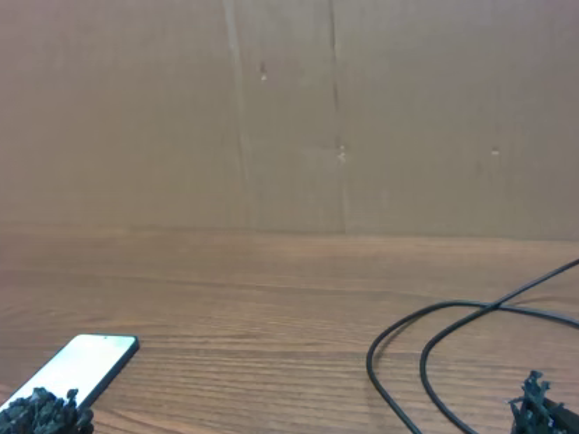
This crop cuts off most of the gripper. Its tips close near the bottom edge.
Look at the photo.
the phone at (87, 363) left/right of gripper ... Left.
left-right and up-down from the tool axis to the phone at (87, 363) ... 19.8 cm left, 20.2 cm down.
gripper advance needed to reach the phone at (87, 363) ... 26.9 cm.
